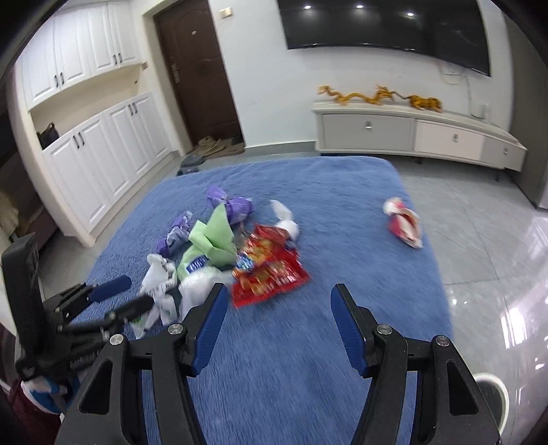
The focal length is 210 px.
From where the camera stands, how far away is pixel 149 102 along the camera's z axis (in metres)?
1.675

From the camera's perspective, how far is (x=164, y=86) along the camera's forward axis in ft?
5.494

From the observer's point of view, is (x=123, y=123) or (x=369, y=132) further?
(x=123, y=123)

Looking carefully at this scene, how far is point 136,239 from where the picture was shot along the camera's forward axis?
1.121ft

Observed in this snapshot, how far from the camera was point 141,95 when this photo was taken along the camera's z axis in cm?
153.6

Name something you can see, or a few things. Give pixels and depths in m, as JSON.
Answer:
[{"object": "red snack bag", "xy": [267, 270], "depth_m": 0.207}, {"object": "TV cabinet", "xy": [411, 134], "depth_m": 1.006}, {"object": "green wrapper", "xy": [212, 236], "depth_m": 0.226}, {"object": "white bag", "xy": [158, 281], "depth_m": 0.200}, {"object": "white tissue", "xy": [288, 219], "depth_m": 0.261}]

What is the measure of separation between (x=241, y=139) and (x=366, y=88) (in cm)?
132.6

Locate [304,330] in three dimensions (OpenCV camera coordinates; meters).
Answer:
(0.024, 0.090, 0.181)

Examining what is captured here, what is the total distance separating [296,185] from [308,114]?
4.119ft

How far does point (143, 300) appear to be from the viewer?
0.532 feet

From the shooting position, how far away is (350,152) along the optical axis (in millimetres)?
1208

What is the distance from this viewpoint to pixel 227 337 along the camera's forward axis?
7.42 inches

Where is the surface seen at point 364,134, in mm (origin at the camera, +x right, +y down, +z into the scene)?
(516, -595, 1096)

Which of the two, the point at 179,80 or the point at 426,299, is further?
the point at 179,80

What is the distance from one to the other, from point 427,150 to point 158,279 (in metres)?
1.504

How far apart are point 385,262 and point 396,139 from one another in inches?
47.48

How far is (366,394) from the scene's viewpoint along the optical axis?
0.410ft

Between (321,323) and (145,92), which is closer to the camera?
(321,323)
